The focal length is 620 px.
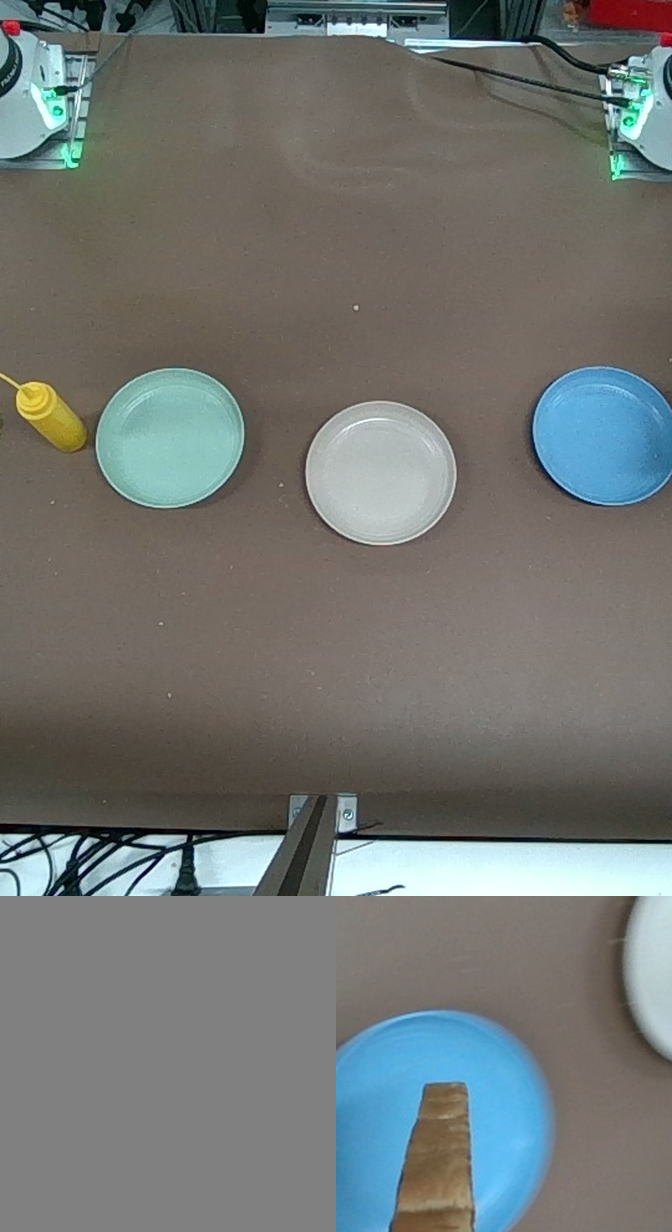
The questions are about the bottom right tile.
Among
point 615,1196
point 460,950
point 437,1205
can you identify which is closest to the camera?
point 437,1205

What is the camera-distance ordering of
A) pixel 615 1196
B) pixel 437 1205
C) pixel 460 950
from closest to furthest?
1. pixel 437 1205
2. pixel 460 950
3. pixel 615 1196

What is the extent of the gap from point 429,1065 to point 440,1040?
21 millimetres

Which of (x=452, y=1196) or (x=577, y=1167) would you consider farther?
(x=577, y=1167)

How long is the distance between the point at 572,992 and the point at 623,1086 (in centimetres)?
10.2

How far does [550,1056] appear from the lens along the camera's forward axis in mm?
526

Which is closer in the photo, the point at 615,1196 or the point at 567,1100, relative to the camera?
the point at 567,1100

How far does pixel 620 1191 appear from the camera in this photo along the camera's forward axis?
58.1 cm

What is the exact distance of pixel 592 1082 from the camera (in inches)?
21.70

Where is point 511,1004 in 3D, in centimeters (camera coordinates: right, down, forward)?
(0.6, -4.6, 50.3)

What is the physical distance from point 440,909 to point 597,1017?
16.8 centimetres

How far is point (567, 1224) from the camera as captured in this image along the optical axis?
55.7cm

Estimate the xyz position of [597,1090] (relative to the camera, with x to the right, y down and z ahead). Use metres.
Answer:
(0.083, 0.025, 0.555)

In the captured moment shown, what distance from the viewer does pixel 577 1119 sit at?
54.8cm

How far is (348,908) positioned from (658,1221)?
411 millimetres

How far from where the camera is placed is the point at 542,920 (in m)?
0.507

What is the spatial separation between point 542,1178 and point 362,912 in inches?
10.41

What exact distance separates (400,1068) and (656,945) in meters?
0.250

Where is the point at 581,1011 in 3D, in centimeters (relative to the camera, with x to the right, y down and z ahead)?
(6.6, -4.4, 53.6)

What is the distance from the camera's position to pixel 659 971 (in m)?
0.552

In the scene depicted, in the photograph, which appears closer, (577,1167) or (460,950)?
(460,950)

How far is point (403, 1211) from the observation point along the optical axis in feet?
0.438

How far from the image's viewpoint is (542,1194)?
1.769ft
